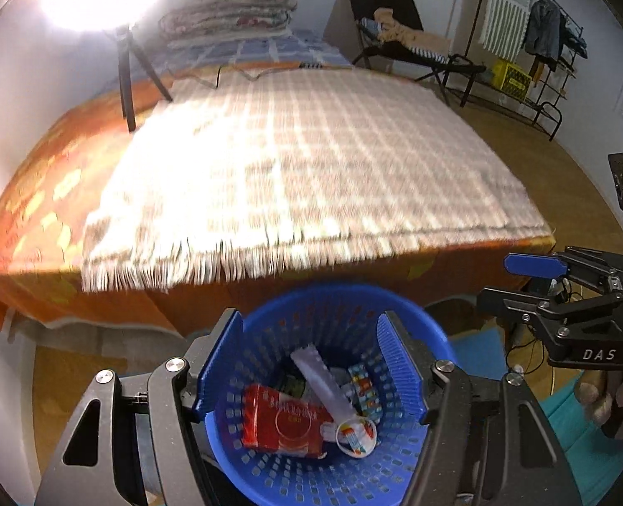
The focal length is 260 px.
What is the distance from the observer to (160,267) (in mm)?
202

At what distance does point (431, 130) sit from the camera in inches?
15.62

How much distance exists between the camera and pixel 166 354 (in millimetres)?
434

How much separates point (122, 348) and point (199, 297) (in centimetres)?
38.4

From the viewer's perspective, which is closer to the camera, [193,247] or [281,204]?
[193,247]

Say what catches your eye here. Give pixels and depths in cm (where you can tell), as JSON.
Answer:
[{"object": "blue basket", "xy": [265, 477]}, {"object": "red wrapper", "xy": [284, 421], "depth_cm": 25.9}]

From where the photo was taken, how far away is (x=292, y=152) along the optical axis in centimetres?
29.7

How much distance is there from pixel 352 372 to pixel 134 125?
56.6 centimetres

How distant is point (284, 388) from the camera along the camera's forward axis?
0.394 meters

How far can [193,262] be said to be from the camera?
0.681 feet

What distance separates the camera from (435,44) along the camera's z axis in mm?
1045

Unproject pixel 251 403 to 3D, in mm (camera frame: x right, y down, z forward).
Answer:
(-66, 168, 247)

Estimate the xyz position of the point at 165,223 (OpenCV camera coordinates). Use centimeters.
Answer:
(-14.4, -2.8, 22.3)

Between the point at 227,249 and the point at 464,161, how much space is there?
14.80 inches

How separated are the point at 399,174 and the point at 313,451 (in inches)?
14.86

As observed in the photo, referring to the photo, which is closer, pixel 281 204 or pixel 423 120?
pixel 281 204

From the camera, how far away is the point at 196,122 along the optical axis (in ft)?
1.085
